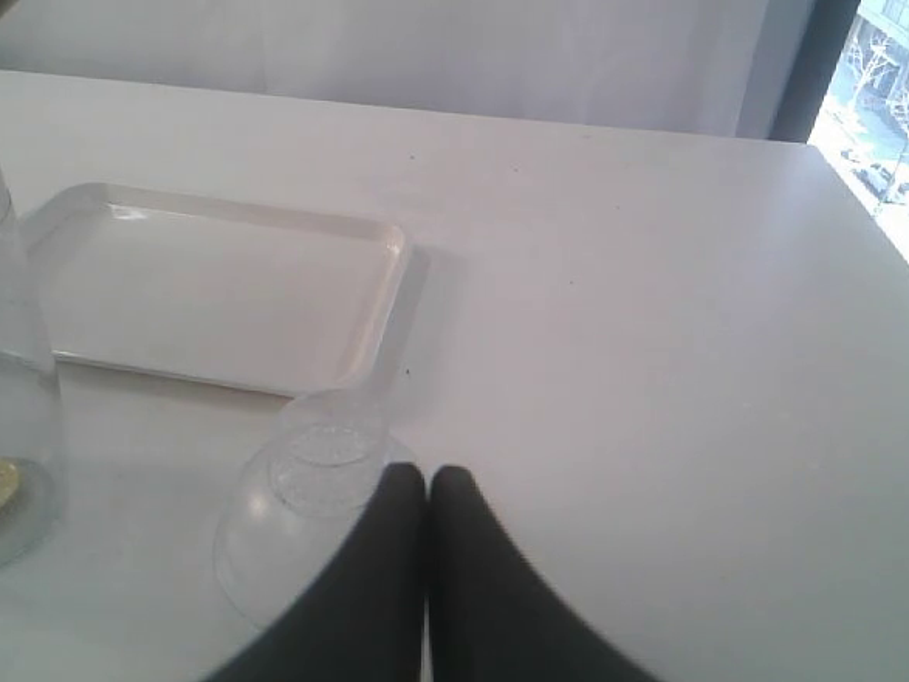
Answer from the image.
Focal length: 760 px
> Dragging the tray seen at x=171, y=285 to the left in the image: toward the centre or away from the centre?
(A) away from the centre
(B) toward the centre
A
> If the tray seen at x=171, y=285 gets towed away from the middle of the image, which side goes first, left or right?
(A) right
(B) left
B
